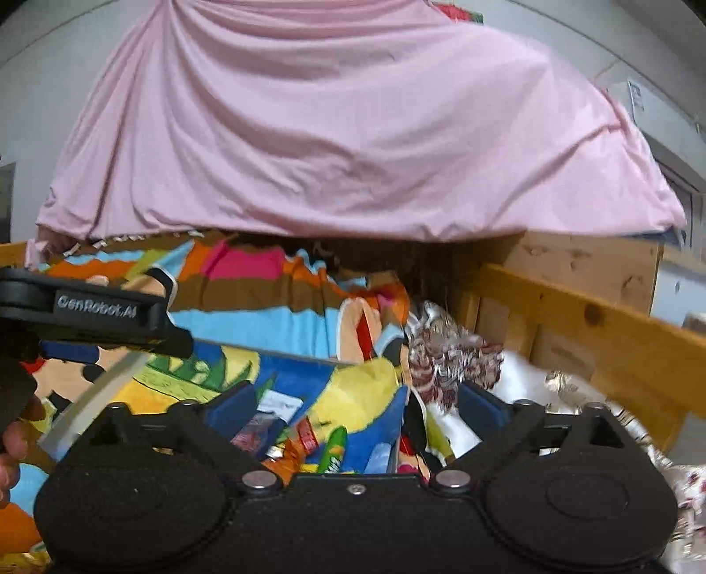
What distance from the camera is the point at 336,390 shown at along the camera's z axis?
37.4 cm

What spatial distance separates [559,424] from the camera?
7.6 centimetres

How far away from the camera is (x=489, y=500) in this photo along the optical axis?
4.8 centimetres

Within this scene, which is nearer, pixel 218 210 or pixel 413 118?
pixel 413 118

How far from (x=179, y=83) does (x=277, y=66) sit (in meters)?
0.310

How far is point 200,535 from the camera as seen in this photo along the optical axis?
3.8cm

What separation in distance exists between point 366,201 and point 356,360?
0.273 meters

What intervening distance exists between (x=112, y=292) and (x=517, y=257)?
525 mm

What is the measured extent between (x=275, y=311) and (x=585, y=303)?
0.396 meters

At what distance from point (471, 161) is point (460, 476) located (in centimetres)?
54.5

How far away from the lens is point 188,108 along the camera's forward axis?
63.1 centimetres

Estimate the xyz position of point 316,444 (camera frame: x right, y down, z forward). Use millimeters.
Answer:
(-35, 123, 271)

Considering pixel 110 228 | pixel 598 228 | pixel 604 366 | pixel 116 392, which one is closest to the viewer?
pixel 604 366

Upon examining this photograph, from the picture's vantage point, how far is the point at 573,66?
0.515 m

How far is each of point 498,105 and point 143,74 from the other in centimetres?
98.5

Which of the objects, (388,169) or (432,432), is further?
(388,169)

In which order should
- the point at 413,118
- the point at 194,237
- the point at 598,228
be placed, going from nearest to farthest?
the point at 598,228 < the point at 413,118 < the point at 194,237

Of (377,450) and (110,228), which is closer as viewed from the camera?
(377,450)

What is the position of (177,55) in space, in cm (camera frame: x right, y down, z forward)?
(-51.4, -71.5, 63.4)

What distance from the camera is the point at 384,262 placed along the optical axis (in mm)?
715

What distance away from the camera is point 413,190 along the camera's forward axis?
0.523 m

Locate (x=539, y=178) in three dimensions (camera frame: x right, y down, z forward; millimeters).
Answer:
(305, -210, 459)

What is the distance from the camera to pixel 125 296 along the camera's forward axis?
0.110 metres
